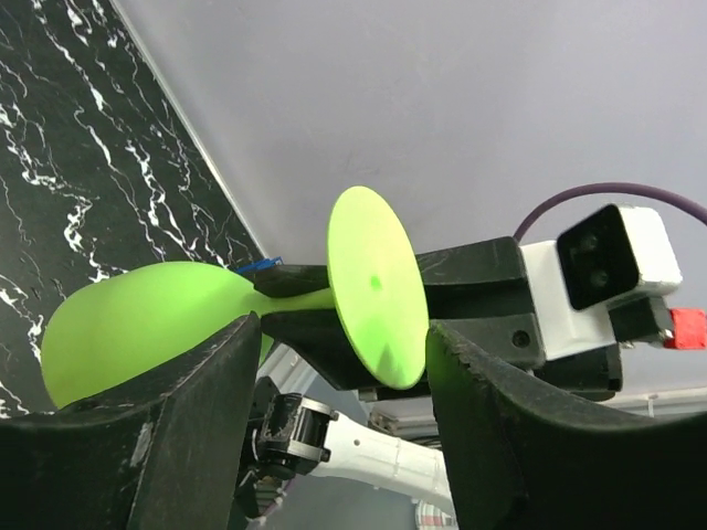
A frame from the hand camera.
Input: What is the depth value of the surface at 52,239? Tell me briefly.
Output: Depth: 0.447m.
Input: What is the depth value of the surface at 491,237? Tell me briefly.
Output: Depth: 0.591m.
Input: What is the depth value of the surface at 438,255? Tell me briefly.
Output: Depth: 0.203m.
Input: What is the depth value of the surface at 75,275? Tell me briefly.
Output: Depth: 0.455m.
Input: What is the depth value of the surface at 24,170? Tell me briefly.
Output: Depth: 0.442m.
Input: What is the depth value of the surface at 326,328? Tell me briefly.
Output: Depth: 0.170m.
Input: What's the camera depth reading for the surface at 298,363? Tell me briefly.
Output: Maybe 0.697m.
